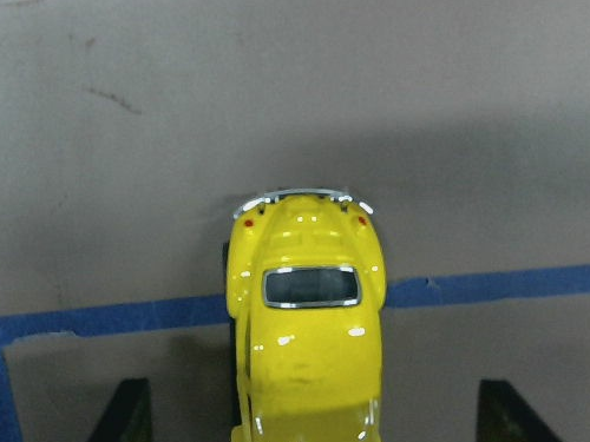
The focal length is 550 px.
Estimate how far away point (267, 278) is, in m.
0.148
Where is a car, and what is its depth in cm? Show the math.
Pixel: (305, 281)
Edge pixels: (234, 333), (380, 333)
Size in the image = 380 - 234 = 146 px
Actual size ≈ 4.0 cm
Depth = focal length × actual size / size in the image = 550 × 4.0 / 146 = 15.1 cm
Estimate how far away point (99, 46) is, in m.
0.165
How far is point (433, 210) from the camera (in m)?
0.177
